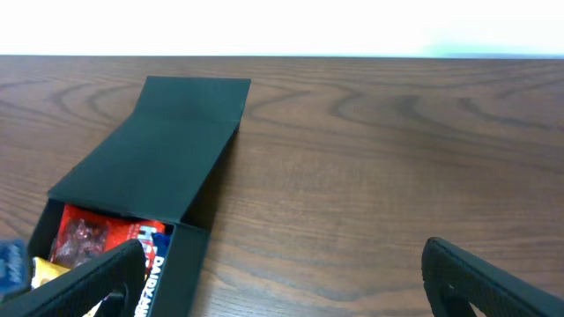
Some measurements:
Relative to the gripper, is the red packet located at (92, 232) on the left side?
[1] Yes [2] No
1
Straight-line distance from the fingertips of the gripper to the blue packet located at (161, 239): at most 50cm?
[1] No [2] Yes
2
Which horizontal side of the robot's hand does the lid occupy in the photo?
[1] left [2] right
1
